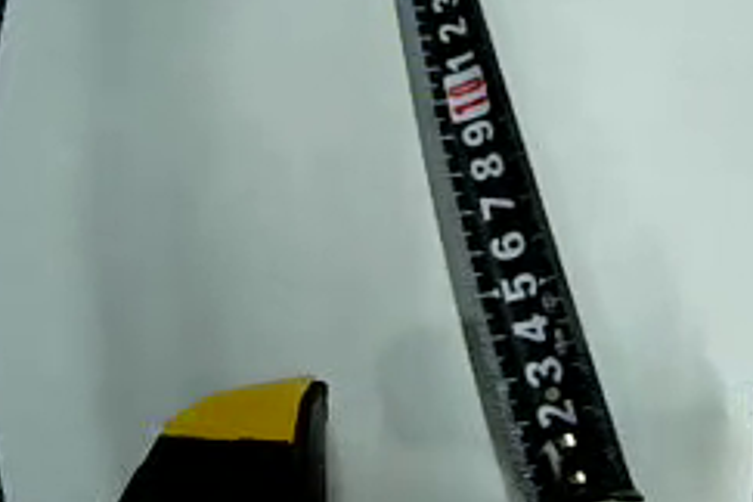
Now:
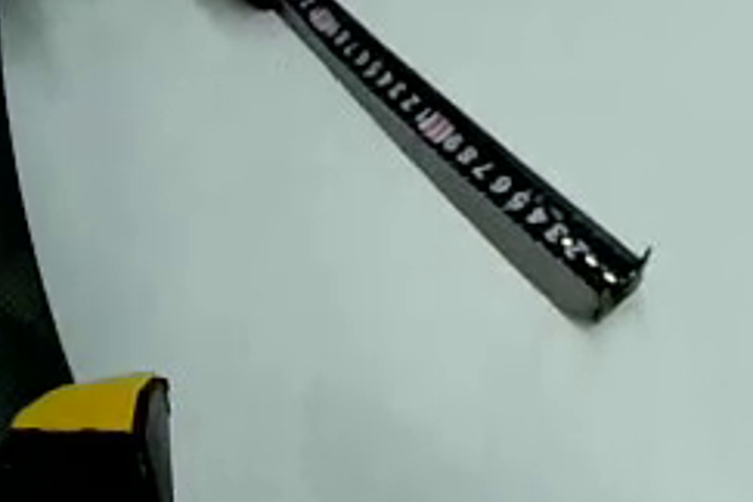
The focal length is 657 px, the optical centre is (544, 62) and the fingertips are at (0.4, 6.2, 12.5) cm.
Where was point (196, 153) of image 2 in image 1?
[183, 9]
